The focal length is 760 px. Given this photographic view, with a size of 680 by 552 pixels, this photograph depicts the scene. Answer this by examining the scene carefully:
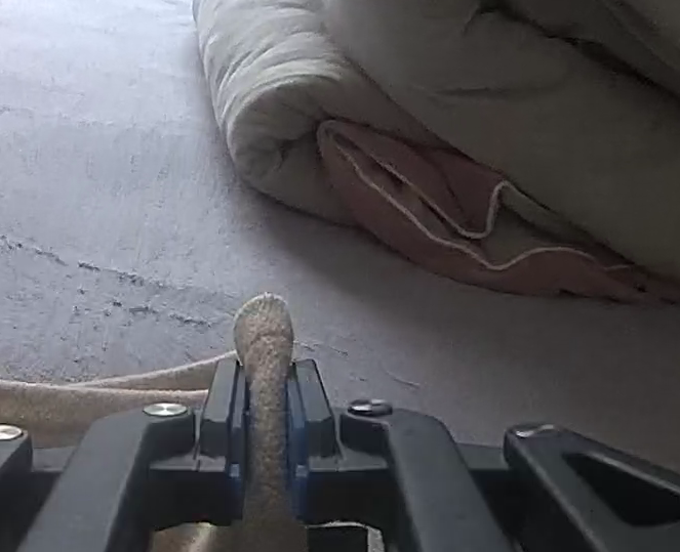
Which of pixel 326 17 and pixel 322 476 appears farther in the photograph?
pixel 326 17

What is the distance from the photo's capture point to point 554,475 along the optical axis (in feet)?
0.265

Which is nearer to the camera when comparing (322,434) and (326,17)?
(322,434)

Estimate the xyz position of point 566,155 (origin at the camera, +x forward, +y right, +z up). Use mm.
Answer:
(414, 129, 66)

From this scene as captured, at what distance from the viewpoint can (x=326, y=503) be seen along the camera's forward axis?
3.71 inches

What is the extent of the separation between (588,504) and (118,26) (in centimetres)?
74.5

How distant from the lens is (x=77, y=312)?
0.897 ft

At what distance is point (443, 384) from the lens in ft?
1.035

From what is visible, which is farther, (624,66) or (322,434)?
(624,66)

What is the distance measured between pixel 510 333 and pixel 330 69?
0.176 metres

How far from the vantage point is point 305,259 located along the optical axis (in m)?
0.380

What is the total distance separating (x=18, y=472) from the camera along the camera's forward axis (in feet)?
0.264

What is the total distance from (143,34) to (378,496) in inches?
27.77

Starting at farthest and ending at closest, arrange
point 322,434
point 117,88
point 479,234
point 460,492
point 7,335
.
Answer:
point 117,88 → point 479,234 → point 7,335 → point 322,434 → point 460,492

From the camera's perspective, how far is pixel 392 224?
41.9 centimetres

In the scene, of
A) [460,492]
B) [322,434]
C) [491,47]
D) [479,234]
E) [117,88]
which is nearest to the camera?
[460,492]

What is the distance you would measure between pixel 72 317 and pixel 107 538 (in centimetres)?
21.9

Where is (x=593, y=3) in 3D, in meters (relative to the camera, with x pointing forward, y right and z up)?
(0.365, 0.136, 0.139)

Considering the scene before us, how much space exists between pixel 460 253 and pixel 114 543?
1.197ft

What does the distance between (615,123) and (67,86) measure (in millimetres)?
366

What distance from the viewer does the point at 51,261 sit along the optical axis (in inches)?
11.80

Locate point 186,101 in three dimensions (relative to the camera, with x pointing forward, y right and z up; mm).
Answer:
(554, -115, 131)

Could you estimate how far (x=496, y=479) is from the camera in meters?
0.089
